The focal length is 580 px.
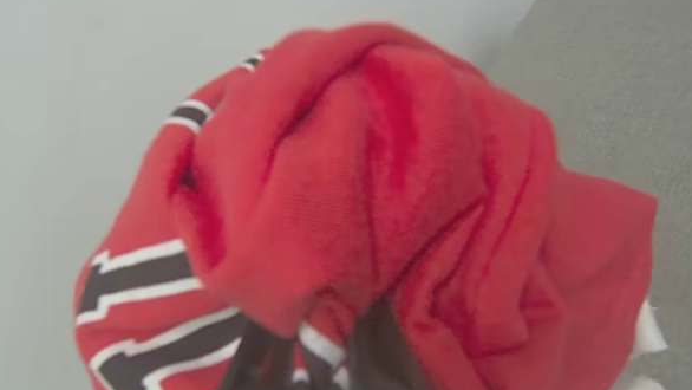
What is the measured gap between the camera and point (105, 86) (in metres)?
0.413

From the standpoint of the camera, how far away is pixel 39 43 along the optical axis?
14.77 inches

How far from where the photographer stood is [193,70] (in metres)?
0.454

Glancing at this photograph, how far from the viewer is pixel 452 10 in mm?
637

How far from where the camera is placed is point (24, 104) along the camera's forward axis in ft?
1.250

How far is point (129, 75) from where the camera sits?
1.385 feet

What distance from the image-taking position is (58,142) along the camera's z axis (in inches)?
15.87

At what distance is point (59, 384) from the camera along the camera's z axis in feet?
1.529

